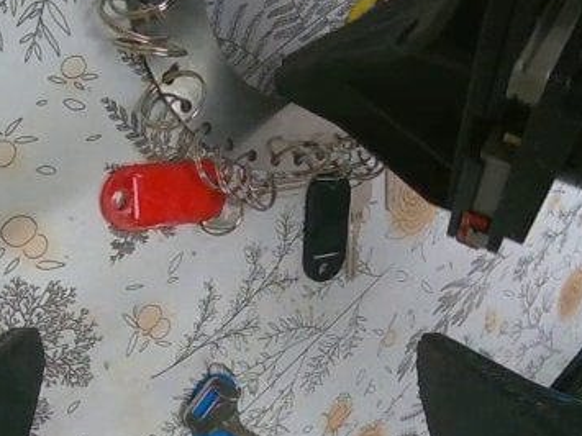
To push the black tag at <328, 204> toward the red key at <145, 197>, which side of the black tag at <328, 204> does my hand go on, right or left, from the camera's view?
Right.
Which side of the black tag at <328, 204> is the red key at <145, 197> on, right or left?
Left.
